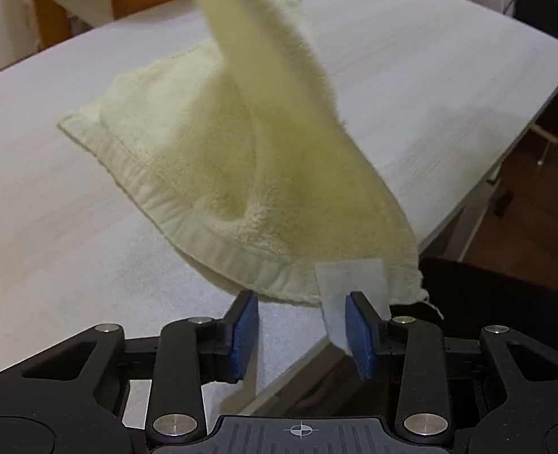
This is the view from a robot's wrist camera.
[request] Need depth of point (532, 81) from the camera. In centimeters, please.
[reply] That's 30.8 centimeters.
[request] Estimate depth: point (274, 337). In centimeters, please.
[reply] Somewhere near 16.8 centimeters.
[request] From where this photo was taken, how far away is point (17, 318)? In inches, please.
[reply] Around 6.6 inches.
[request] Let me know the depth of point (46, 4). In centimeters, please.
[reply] The camera is 81.6 centimeters from point (46, 4).
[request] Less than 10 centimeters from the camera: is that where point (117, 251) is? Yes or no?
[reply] no
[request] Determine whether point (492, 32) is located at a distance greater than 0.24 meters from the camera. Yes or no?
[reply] yes
